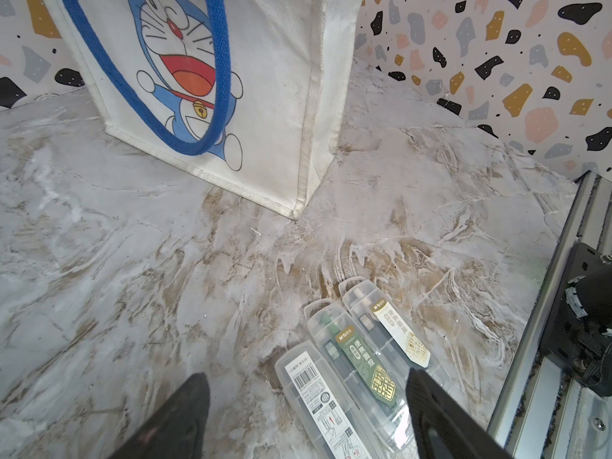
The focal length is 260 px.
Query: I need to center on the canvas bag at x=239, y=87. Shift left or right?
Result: left
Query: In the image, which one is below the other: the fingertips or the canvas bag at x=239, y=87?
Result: the fingertips
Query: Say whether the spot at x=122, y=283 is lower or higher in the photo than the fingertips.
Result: higher
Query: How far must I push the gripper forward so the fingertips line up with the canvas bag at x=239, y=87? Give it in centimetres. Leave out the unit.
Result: 21.4
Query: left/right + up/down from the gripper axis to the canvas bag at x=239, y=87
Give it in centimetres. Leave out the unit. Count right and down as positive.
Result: (-6.7, -9.8)
